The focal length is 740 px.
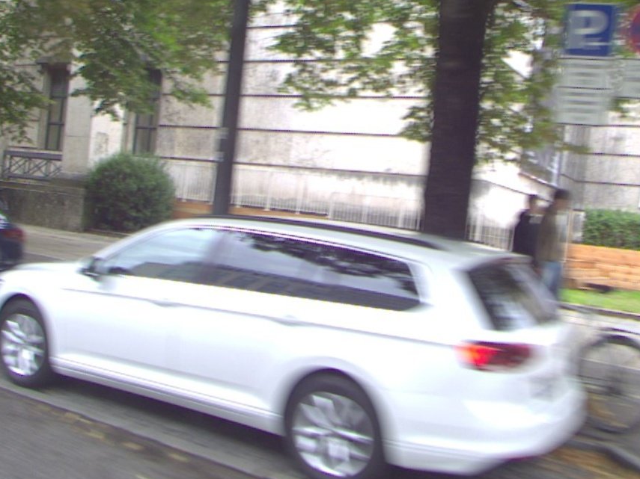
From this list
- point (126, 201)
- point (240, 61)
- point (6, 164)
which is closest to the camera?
point (240, 61)

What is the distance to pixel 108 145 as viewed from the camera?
21.9 metres

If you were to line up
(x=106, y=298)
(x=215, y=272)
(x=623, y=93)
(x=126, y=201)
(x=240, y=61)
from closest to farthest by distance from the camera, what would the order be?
1. (x=215, y=272)
2. (x=106, y=298)
3. (x=623, y=93)
4. (x=240, y=61)
5. (x=126, y=201)

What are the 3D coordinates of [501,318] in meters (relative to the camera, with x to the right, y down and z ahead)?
(0.97, 0.41, 3.94)

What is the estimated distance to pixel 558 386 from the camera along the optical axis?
14.5ft

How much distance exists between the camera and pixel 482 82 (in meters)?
6.62

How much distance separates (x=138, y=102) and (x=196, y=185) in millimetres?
10752

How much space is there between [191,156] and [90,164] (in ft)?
16.3

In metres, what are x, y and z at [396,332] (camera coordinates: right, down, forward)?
(0.42, 0.49, 4.07)

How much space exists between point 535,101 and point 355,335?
8.60 meters

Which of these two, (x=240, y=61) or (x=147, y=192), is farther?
(x=147, y=192)

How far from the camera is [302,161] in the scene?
23380 mm

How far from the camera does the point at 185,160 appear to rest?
1020 inches

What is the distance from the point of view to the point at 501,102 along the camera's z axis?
1186cm

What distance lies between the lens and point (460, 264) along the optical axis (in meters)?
4.16

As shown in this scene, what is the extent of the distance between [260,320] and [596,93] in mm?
3310

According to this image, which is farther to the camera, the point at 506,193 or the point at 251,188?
the point at 251,188

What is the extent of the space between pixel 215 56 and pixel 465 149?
6.41 m

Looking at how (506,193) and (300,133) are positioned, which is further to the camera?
(300,133)

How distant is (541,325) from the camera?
418cm

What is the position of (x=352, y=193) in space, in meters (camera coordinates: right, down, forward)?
(0.98, -1.31, 22.12)

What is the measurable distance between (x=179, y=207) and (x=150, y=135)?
5.46 meters

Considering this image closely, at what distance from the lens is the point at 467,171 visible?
21.8 feet
